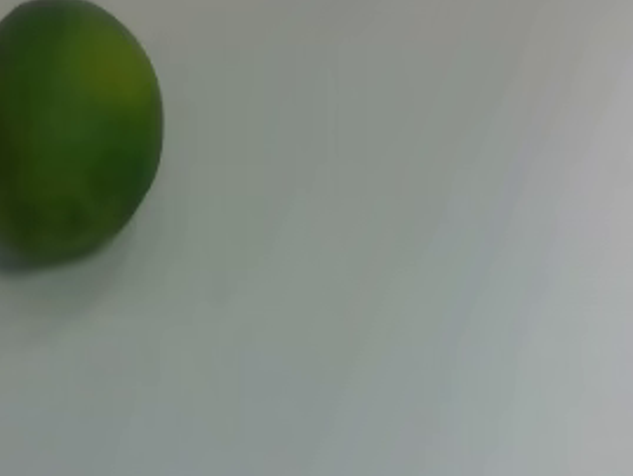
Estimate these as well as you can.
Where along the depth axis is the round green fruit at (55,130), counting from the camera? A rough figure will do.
Around 30 cm.
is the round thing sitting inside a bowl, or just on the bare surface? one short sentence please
it's just on the bare surface, with no bowl in view.
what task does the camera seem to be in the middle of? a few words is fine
probably approaching a fruit to pick up
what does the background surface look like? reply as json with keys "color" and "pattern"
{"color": "light grey", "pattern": "plain"}
